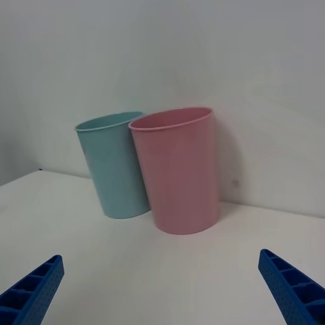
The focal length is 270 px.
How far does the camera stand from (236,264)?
1.382 ft

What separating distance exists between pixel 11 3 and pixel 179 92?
2.006 ft

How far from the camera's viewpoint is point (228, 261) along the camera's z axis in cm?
43.1

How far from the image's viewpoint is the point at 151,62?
60.6 cm

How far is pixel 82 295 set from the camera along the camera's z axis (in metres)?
0.414

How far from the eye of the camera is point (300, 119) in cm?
46.6

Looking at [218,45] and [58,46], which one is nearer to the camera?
[218,45]

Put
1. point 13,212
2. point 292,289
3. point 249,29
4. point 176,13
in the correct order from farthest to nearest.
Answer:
point 13,212 → point 176,13 → point 249,29 → point 292,289

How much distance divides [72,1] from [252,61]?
1.561 ft

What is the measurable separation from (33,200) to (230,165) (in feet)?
1.960

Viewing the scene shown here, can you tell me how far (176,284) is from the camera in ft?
1.329

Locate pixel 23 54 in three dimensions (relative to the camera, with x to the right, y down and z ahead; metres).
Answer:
(-0.446, -0.346, 0.871)

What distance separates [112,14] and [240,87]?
33.9 centimetres

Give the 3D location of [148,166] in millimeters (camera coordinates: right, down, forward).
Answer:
(-27, 8, 499)

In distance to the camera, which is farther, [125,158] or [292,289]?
[125,158]

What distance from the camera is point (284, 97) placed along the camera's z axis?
0.470 m

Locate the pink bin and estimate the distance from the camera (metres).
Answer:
[179,173], 0.474 metres

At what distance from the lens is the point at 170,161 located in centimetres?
46.6
